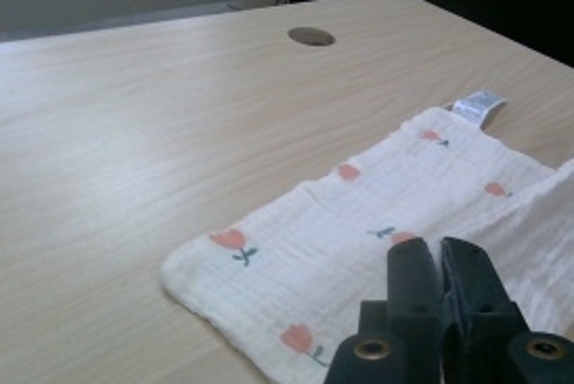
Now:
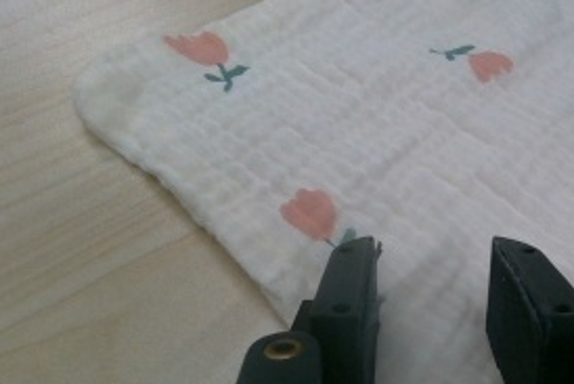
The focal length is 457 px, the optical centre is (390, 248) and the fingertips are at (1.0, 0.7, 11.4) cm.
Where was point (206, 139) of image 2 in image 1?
[236, 296]
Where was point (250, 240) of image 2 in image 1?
[264, 354]
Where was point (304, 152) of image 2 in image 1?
[293, 302]
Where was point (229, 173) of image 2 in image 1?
[250, 316]
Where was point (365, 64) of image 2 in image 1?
[328, 243]
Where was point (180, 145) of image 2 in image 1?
[221, 301]
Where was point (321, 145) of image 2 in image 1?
[302, 297]
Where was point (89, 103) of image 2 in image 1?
[171, 279]
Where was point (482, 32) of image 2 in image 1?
[400, 218]
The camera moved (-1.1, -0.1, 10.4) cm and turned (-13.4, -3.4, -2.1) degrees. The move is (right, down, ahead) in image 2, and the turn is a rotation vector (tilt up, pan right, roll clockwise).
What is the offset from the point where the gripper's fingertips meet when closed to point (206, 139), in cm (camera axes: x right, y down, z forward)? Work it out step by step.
Same point in image 1: (236, 296)
Lens distortion: small
With the camera's turn undone = (236, 296) rotated by (13.4, 3.4, 2.1) degrees = (265, 184)
Disparity in x = 265 - 206 = 59 px
Pixels from centre = 265 - 390 = -125 px
Depth = (focal length * move right - pixels from centre * move ahead) / disparity = (457 * (-1.1) - (-125) * 10.4) / 59 = (-502.7 - (-1300)) / 59 = 797.3 / 59 = 13.5 cm
Right of the camera = (x - centre x) * depth / focal length = (206 - 390) * 13.5 / 457 = -5.4 cm
Down from the camera = (y - centre y) * depth / focal length = (139 - 248) * 13.5 / 457 = -3.2 cm
From the fingertips = (right, down, depth) - fingertips = (-5.4, -3.2, 13.5) - (1.0, 0.7, 11.4) = (-6.4, -3.9, 2.1) cm
Between the fingers? no
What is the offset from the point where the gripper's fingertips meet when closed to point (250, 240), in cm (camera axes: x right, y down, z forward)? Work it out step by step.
Same point in image 1: (264, 354)
Lens distortion: small
With the camera's turn undone = (264, 354) rotated by (13.4, 3.4, 2.1) degrees = (294, 241)
Disparity in x = 294 - 250 = 44 px
Pixels from centre = 294 - 390 = -96 px
Depth = (focal length * move right - pixels from centre * move ahead) / disparity = (457 * (-1.1) - (-96) * 10.4) / 44 = (-502.7 - (-998.4)) / 44 = 495.7 / 44 = 11.3 cm
Right of the camera = (x - centre x) * depth / focal length = (250 - 390) * 11.3 / 457 = -3.5 cm
Down from the camera = (y - centre y) * depth / focal length = (240 - 248) * 11.3 / 457 = -0.2 cm
From the fingertips = (right, down, depth) - fingertips = (-3.5, -0.2, 11.3) - (1.0, 0.7, 11.4) = (-4.5, -0.9, -0.1) cm
Between the fingers? maybe
